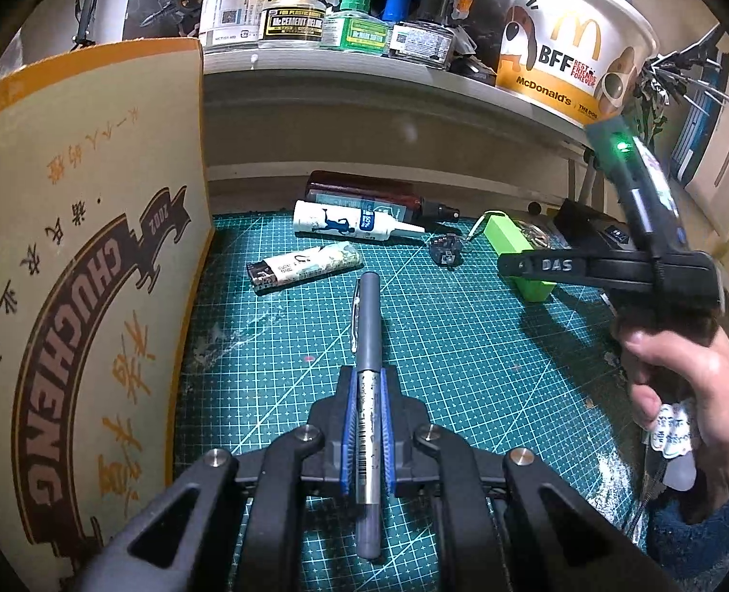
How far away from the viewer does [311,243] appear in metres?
0.23

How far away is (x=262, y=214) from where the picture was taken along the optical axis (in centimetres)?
24.5

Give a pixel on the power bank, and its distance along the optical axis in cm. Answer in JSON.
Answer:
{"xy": [503, 233], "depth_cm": 24.9}

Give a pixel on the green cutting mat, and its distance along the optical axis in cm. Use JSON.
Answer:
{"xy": [467, 339], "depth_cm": 18.5}

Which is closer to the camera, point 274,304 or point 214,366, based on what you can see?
point 214,366

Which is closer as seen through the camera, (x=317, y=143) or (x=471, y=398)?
(x=471, y=398)

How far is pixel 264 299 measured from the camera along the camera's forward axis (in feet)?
0.60

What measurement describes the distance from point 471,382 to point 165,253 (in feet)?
0.60

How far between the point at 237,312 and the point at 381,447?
11.9 centimetres

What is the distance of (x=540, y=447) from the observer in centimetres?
13.6

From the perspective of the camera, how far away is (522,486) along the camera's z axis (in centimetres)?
5.3

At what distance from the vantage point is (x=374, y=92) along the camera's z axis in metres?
0.25

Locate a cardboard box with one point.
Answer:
(83, 291)

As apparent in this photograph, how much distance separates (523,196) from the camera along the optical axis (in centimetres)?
34.7

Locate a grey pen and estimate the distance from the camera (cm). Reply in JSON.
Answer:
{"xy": [369, 315], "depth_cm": 14.1}

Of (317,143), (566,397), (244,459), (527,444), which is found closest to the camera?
(244,459)

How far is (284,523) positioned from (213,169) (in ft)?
0.97

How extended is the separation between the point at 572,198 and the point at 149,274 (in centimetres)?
52.9

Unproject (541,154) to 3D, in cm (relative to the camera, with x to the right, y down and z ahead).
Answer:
(24.8, -20.0, 33.0)

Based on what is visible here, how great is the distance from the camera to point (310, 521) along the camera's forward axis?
3.98 inches

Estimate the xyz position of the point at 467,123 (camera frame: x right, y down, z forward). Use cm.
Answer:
(11.7, -19.8, 28.5)
